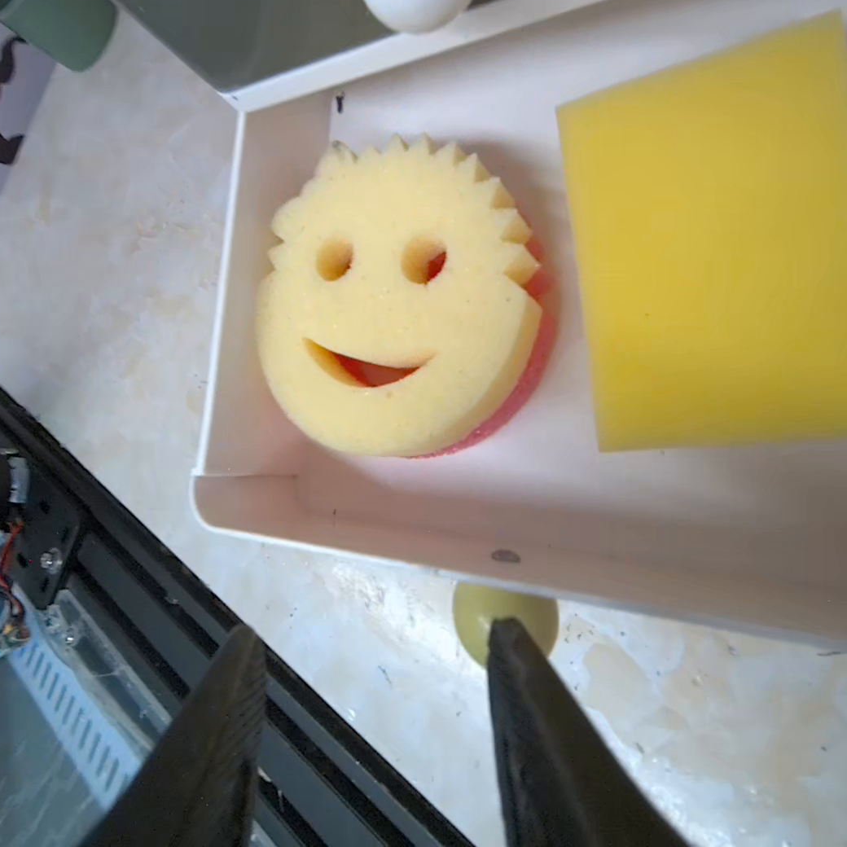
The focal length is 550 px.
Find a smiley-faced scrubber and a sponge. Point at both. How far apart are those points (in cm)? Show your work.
Smiley-faced scrubber: at (404, 329), depth ≈ 17.3 cm
Sponge: at (757, 326), depth ≈ 13.4 cm
Gap in the image plane ≈ 8.4 cm
Depth gap = 17.3 - 13.4 = 3.9 cm
Total distance = √(gap in the image plane² + depth gap²) = √(8.4² + 3.9²) = 9.3 cm
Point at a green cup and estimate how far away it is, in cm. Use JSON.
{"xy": [46, 3], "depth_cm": 50.5}
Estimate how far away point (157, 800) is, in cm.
6.1
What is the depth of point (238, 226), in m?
0.201
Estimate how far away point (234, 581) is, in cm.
32.6
